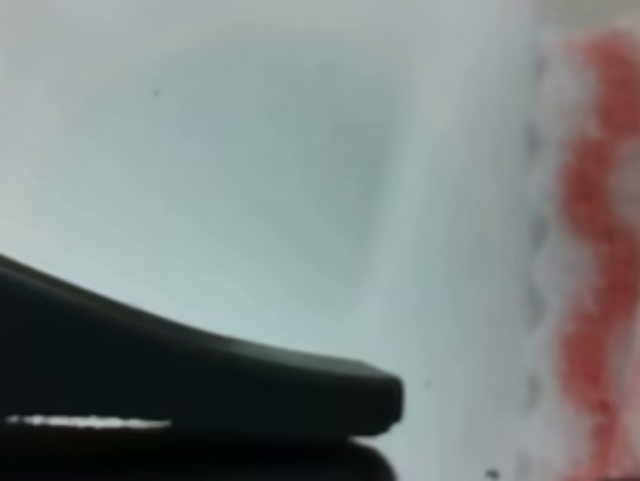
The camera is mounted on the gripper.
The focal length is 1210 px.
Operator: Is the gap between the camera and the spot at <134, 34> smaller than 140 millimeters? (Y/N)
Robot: N
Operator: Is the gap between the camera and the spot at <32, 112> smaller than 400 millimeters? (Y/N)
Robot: Y
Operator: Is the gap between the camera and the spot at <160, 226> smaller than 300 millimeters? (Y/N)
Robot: Y
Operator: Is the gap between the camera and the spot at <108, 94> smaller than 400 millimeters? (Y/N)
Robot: Y
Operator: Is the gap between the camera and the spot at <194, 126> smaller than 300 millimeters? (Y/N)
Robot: Y
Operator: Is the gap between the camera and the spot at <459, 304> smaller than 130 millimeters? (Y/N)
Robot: N
